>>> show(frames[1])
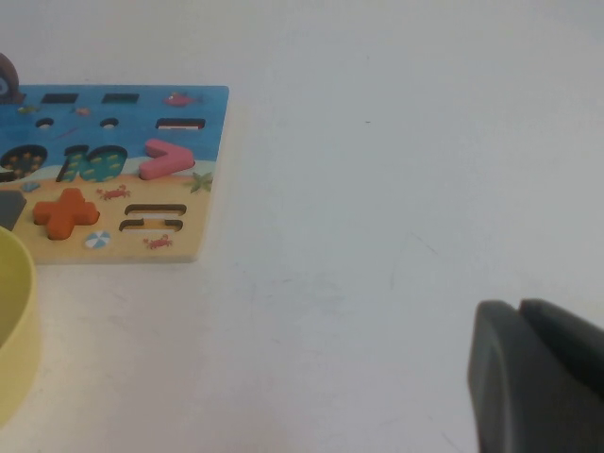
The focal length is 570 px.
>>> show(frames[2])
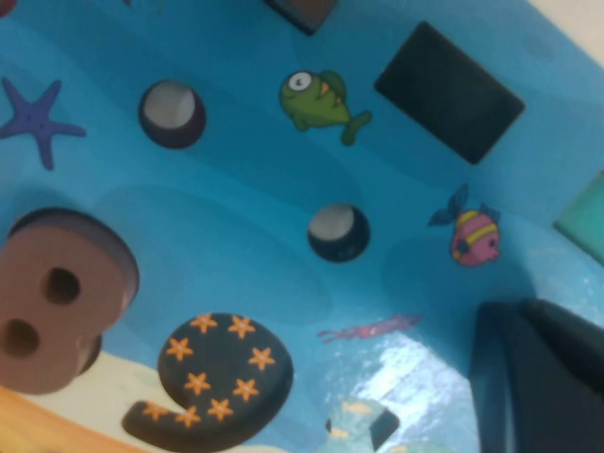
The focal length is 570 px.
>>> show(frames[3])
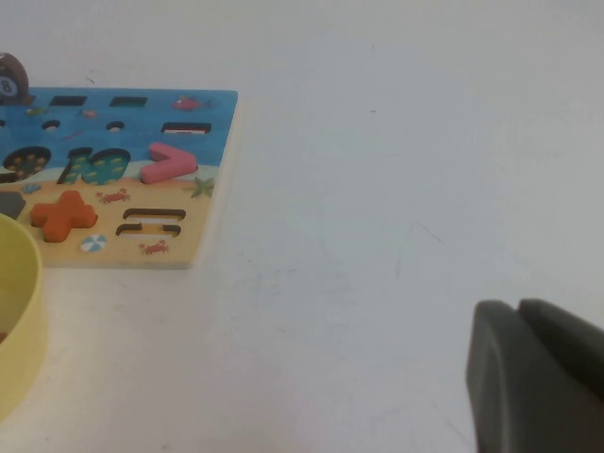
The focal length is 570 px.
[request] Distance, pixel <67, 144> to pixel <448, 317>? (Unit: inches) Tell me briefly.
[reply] It's about 10.6 inches.
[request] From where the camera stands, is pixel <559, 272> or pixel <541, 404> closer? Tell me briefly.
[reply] Pixel <541, 404>.
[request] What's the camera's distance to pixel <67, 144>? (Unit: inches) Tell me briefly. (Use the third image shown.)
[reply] 15.1 inches, roughly.
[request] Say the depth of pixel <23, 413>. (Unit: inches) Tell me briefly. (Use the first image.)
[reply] The camera is 9.4 inches from pixel <23, 413>.
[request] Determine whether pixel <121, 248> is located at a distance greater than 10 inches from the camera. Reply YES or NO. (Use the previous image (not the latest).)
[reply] NO
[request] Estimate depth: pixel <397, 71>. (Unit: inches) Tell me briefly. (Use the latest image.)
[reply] The depth is 18.0 inches.
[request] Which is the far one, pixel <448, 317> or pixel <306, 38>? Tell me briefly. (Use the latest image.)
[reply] Pixel <306, 38>, I'd say.
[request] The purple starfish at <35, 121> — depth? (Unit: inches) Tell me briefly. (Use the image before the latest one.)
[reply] Around 4.6 inches.
